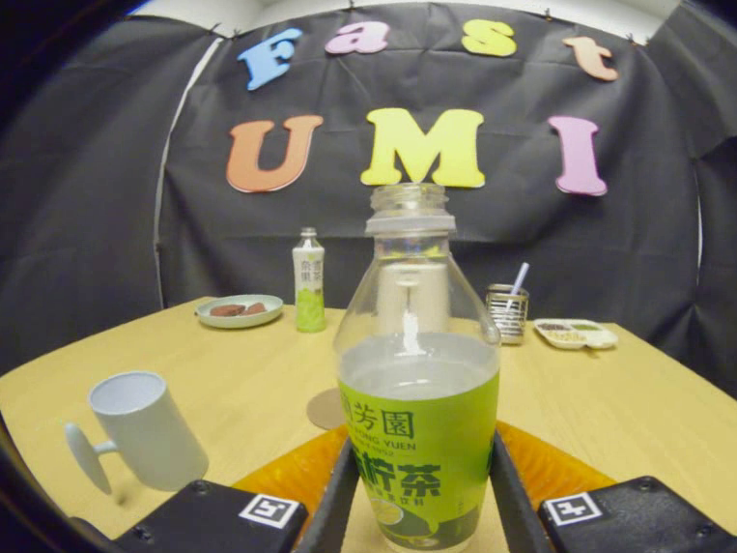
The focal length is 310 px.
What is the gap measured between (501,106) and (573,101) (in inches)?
9.34

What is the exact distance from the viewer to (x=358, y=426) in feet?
0.326

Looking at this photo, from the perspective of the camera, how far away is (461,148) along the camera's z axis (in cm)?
73.7

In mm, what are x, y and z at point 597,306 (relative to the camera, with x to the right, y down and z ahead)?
(601, 83, 661)

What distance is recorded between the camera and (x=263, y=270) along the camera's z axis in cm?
83.9

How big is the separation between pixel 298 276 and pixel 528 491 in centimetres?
53.8

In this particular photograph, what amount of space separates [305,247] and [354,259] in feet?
0.807

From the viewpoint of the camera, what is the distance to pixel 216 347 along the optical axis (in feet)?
1.507

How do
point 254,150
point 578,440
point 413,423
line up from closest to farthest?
point 413,423
point 578,440
point 254,150

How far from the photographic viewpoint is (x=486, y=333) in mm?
100

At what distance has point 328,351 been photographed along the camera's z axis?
472mm

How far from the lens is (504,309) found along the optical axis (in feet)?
1.734

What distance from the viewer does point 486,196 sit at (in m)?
0.728

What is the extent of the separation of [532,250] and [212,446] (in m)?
0.789

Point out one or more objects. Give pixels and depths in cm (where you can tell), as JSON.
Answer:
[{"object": "round brown coaster", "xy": [326, 410], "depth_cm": 29.0}, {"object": "white cup", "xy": [147, 429]}, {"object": "tray", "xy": [575, 334], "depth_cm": 47.4}, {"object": "wooden table", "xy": [649, 410], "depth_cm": 22.0}, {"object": "orange mat", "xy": [562, 473], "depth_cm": 7.0}, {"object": "plate", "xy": [240, 311]}]

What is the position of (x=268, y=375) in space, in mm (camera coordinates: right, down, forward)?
(-136, 142, 371)

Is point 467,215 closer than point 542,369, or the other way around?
point 542,369

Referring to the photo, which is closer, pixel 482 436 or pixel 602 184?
pixel 482 436
